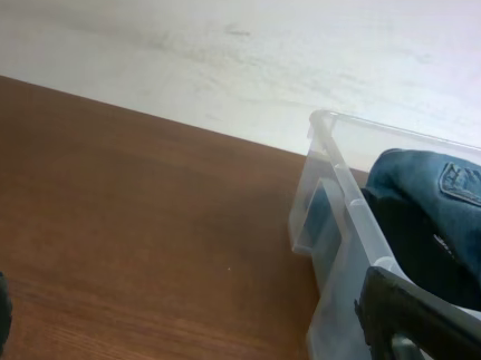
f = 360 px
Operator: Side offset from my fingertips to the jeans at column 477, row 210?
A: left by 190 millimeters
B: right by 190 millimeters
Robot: B: right by 190 millimeters
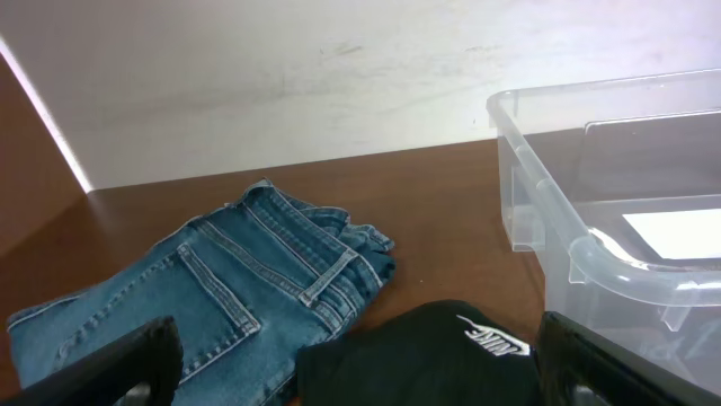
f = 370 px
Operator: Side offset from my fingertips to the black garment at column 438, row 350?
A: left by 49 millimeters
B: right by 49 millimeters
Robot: B: right by 49 millimeters
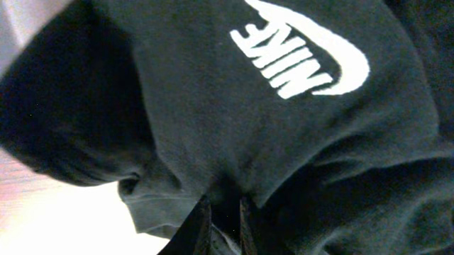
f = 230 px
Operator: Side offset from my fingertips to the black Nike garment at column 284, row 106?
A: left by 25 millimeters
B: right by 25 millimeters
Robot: B: right by 25 millimeters
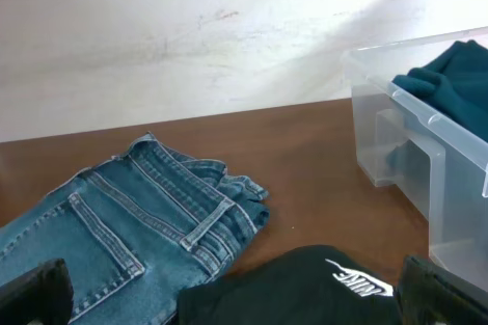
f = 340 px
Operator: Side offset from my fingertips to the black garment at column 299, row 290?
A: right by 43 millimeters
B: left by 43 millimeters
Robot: A: right by 43 millimeters
